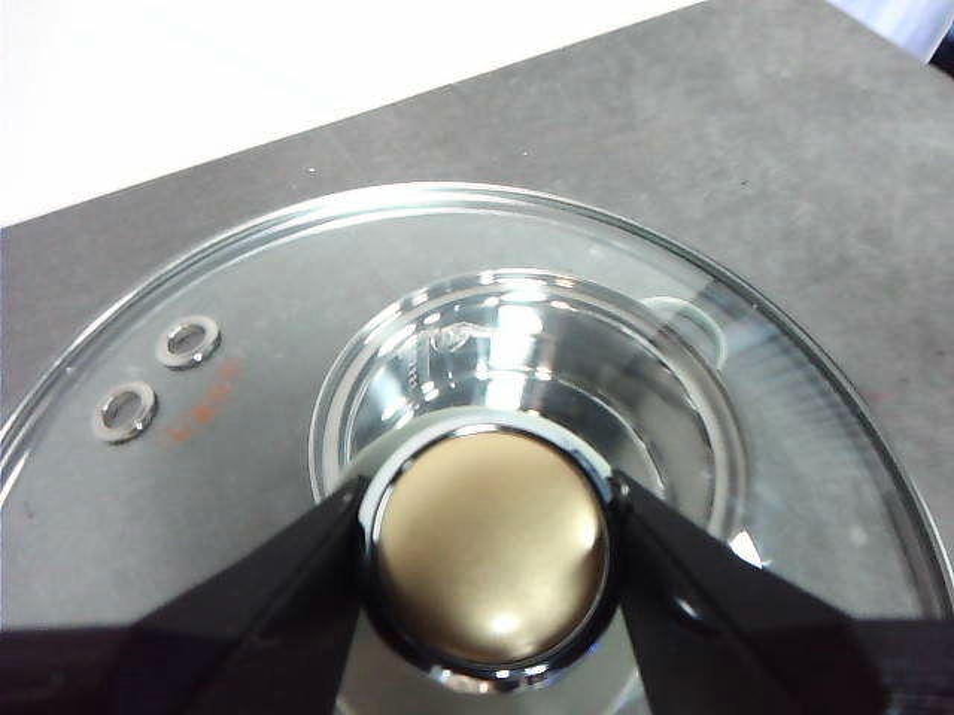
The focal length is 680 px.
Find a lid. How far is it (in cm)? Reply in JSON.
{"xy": [216, 401], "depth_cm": 45.9}
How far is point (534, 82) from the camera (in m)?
0.785
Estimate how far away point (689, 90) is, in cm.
78.9
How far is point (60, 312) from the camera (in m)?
0.564
